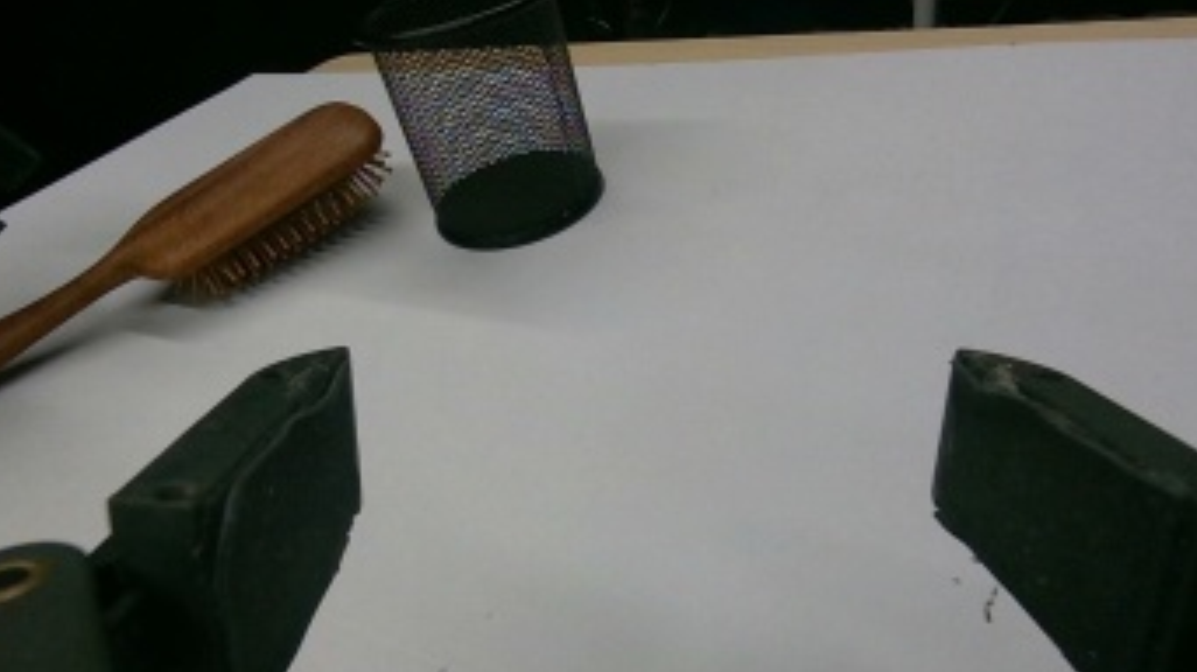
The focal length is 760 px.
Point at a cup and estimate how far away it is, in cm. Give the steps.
Pixel: (488, 96)
Edge pixels: (406, 135), (575, 79)
Size in the image = √((575 − 406)² + (135 − 79)²) = 178 px
Physical size ≈ 7.5 cm
Depth = focal length × physical size ÷ size in the image = 760 × 7.5 ÷ 178 = 32.0 cm
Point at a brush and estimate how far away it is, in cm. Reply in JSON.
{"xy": [187, 229], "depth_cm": 33.9}
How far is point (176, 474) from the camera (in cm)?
6.4
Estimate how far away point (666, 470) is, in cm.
22.3
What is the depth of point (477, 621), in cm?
19.7
